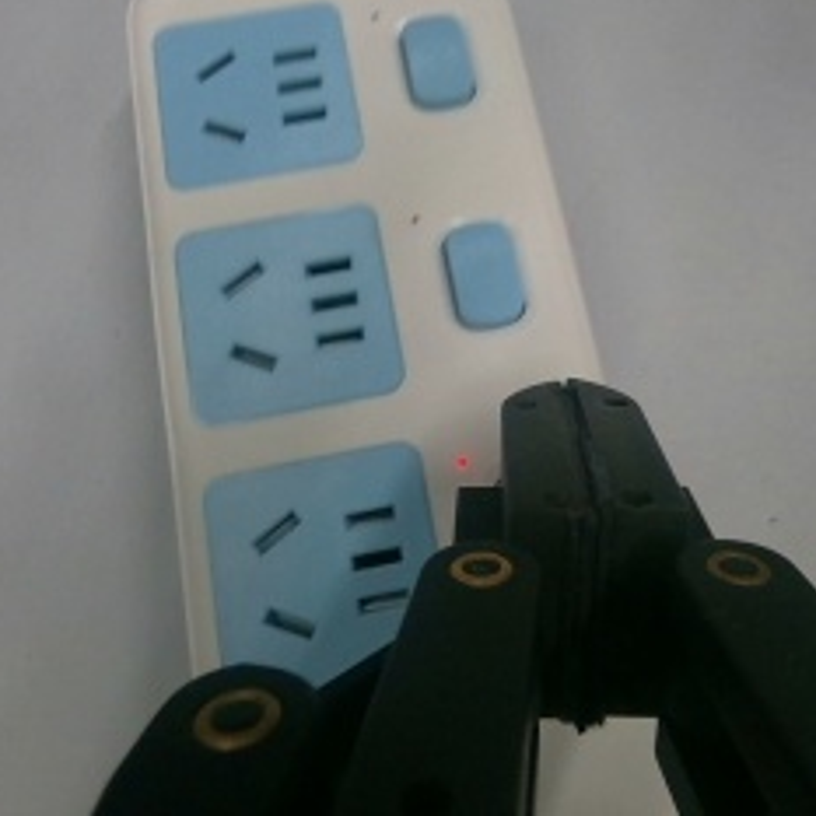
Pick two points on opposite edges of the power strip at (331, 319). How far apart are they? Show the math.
Actual size ≈ 7.0 cm
Edge pixels: (160, 338), (578, 292)
Apparent size = √((578 − 160)² + (338 − 292)²) = 421 px
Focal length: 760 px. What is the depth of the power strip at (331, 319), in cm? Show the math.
Distance = focal length × actual size ÷ apparent size = 760 × 7.0 ÷ 421 = 12.6 cm
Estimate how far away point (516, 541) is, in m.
0.079
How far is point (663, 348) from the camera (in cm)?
15.6
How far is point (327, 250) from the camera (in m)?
0.128
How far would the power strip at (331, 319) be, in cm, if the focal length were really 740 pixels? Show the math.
Distance = focal length × actual size ÷ apparent size = 740 × 7.0 ÷ 421 = 12.3 cm
